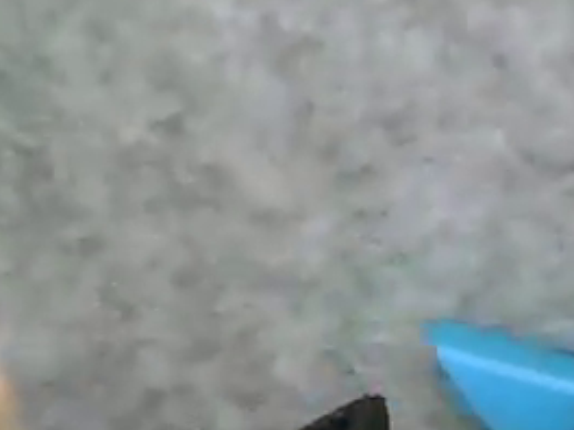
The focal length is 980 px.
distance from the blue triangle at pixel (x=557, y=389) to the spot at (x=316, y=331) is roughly 33 millimetres
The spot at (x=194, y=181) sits 129 millimetres from the camera.
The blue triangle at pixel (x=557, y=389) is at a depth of 119 millimetres.
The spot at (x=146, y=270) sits 136 millimetres from the camera.
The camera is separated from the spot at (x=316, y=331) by 133 millimetres.
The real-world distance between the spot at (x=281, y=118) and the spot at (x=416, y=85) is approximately 17 millimetres.
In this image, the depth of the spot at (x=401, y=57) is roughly 114 millimetres.
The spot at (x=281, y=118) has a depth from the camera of 121 millimetres.
